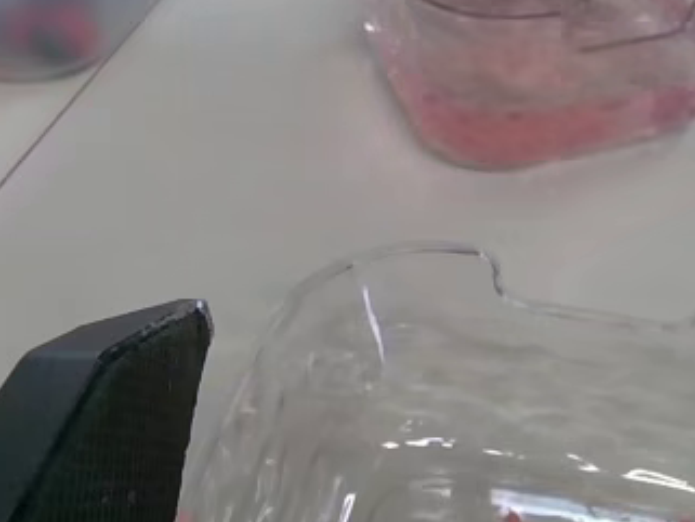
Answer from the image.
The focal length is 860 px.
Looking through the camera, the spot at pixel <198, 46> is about 43.6 cm away.
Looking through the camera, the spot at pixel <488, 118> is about 32.9 cm away.
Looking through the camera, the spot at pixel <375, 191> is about 34.8 cm away.
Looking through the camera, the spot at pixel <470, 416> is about 26.1 cm away.
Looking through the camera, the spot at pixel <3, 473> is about 6.4 cm away.
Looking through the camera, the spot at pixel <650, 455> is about 25.1 cm away.
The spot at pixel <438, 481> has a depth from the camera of 25.1 cm.
